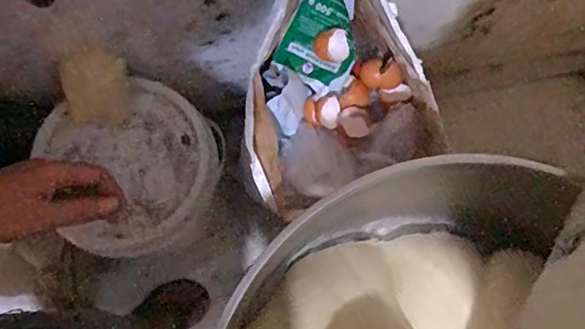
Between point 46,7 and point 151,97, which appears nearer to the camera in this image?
point 46,7

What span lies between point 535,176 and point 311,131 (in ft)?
0.93

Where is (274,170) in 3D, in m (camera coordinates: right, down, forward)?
(-0.020, 0.007, 0.580)

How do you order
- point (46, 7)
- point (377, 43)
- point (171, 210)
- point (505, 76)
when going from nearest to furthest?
point (46, 7) < point (377, 43) < point (171, 210) < point (505, 76)

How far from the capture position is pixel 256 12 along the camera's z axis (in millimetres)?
806

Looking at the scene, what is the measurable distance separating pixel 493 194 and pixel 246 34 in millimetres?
475

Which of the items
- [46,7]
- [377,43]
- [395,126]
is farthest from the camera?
[377,43]

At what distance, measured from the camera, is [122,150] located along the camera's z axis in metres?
0.88

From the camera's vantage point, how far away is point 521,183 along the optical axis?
641 millimetres

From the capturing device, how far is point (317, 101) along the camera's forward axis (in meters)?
0.65

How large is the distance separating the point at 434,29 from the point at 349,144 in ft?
1.51

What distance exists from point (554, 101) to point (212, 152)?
875mm

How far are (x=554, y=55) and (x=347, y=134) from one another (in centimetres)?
79.8

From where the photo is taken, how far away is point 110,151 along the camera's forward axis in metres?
0.88

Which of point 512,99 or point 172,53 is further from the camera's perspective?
point 512,99

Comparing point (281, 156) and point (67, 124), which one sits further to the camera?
point (67, 124)

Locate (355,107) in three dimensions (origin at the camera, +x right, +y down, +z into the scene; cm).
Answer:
(8.1, -7.3, 65.4)

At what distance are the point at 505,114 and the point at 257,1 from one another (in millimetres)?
782

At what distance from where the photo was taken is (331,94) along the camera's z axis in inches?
25.44

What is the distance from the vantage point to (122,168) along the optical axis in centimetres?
87.6

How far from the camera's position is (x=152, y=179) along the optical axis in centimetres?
87.2

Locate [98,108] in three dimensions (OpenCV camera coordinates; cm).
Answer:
(-34.0, -9.8, 89.1)

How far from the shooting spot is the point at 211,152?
868 millimetres
